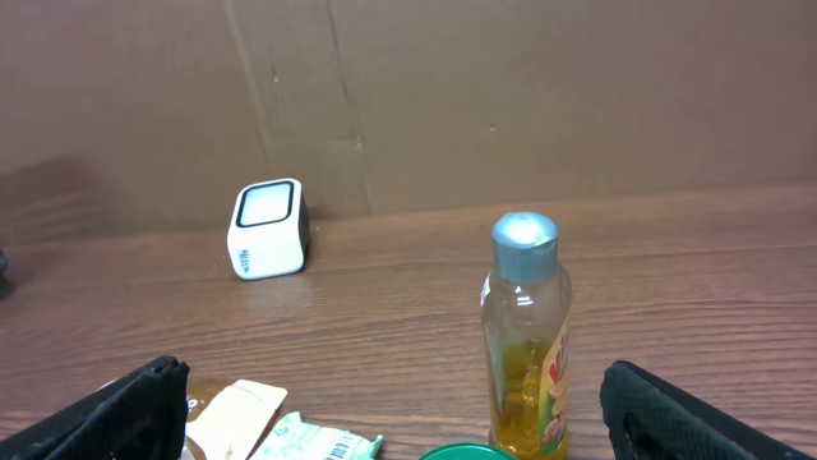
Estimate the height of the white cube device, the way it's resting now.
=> It stands 8.7cm high.
